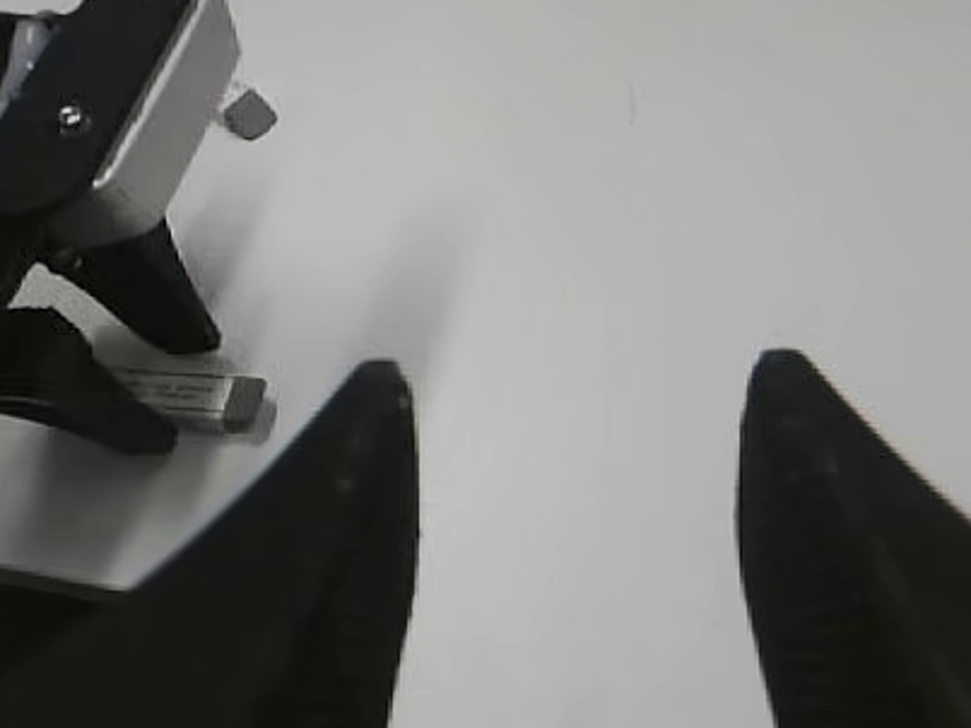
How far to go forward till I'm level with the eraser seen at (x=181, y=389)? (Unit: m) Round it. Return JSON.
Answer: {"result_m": 0.20}
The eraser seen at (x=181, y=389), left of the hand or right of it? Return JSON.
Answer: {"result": "left"}
